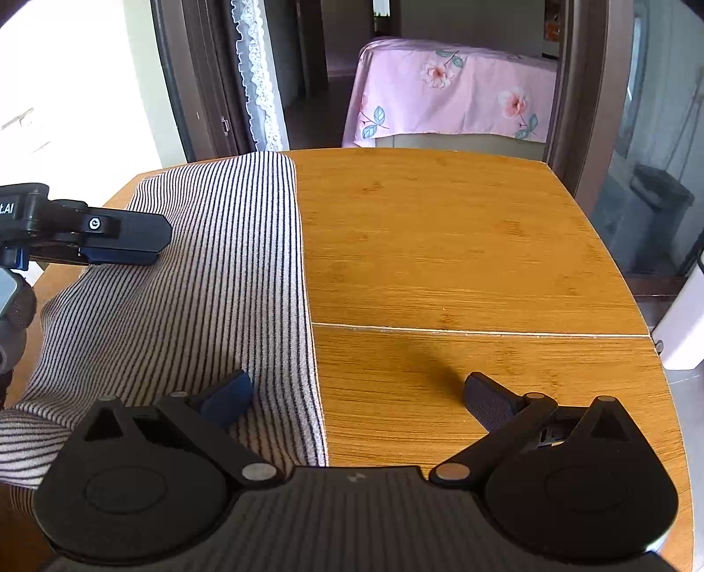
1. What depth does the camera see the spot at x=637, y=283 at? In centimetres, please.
about 76.4 centimetres
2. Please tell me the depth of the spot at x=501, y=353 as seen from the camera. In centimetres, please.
about 16.5 centimetres
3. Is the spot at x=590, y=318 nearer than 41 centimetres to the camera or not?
yes
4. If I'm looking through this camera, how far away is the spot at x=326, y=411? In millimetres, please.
about 151 millimetres
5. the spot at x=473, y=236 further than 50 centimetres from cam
no
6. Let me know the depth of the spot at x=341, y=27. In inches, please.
about 107.7 inches
